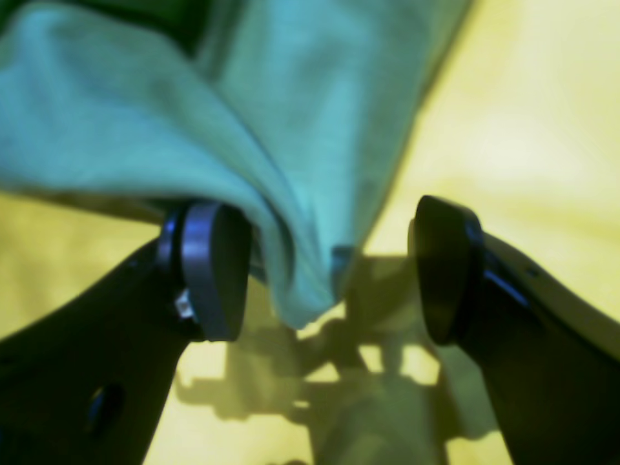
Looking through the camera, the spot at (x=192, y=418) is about 171 mm away.
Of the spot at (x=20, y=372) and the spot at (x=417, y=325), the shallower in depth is the spot at (x=20, y=372).
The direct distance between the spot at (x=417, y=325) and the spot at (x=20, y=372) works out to 140 mm.
